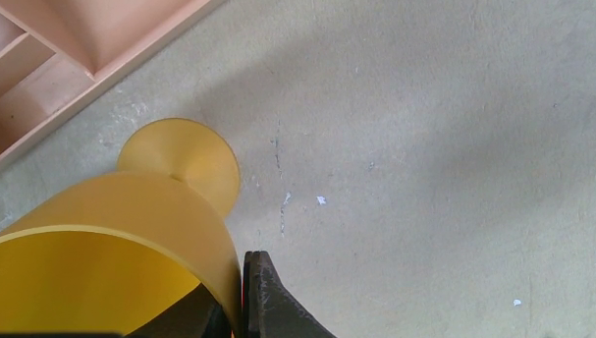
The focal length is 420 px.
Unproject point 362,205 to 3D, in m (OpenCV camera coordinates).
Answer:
(0.041, 0.024, 0.273)

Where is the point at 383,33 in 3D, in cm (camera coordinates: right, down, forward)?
(4.8, -7.6, 24.5)

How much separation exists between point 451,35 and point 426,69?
22 mm

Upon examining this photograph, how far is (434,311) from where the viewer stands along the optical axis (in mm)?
302

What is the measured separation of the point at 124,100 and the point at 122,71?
34 mm

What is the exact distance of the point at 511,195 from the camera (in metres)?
0.282

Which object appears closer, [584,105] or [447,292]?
[584,105]

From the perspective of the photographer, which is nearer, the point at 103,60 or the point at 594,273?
the point at 103,60

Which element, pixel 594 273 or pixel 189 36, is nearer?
pixel 189 36

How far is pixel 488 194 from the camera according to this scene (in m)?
0.280

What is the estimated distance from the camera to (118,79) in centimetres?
22.1

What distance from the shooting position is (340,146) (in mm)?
260

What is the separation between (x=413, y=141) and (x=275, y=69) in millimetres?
95

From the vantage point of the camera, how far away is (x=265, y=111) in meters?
0.250

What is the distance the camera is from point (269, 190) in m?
0.263

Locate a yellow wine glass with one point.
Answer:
(93,263)

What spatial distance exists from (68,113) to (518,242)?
292 millimetres

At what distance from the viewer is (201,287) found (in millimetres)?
106
